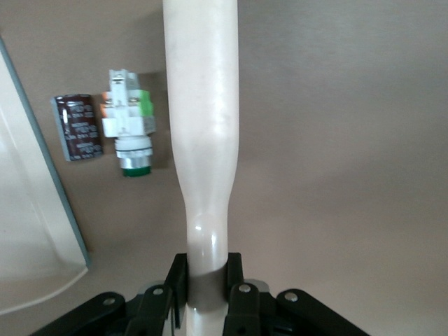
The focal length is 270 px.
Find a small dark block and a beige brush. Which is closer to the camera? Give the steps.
Small dark block: pixel (79, 128), depth ~ 21.7 cm
Beige brush: pixel (201, 105), depth ~ 13.2 cm
Compare the depths: 13.2 < 21.7
Answer: beige brush
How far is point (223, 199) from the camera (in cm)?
14.3
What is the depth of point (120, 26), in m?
0.216
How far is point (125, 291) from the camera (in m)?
0.274
